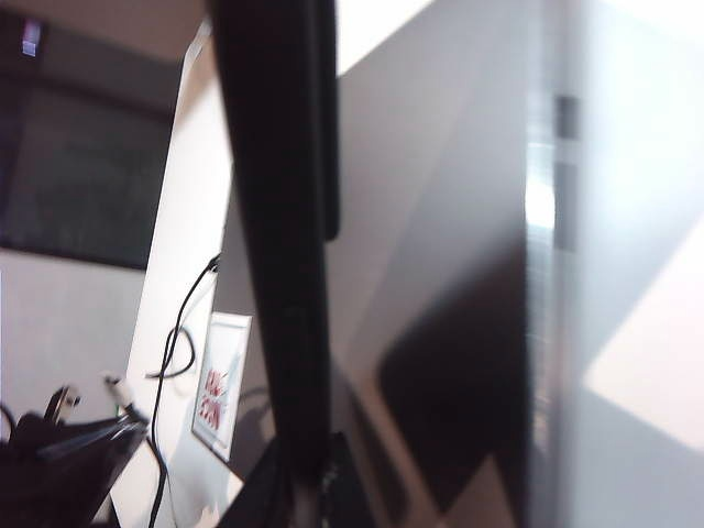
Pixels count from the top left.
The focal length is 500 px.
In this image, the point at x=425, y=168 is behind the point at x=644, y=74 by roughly 1.9 inches.
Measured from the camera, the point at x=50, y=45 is 86.3 inches away.
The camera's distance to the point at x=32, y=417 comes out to 12.5 inches.
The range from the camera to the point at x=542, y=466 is 5.3 inches.
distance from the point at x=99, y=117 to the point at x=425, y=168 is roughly 99.3 inches
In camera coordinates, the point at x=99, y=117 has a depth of 91.0 inches.
